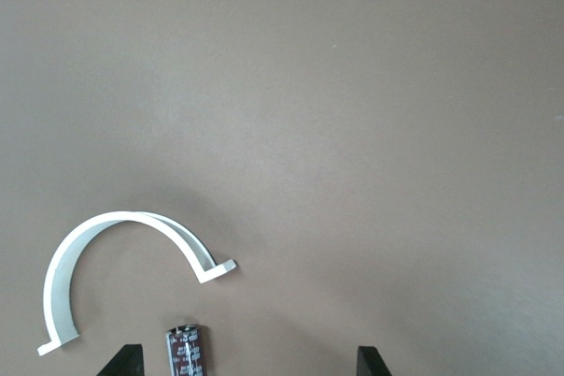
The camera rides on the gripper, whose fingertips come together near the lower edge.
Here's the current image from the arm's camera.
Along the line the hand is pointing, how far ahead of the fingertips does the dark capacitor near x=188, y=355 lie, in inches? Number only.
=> 5.2
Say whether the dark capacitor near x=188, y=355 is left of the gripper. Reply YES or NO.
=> YES.
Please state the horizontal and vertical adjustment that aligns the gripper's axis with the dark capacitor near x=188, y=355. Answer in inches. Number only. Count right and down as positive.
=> -2.4, 2.2
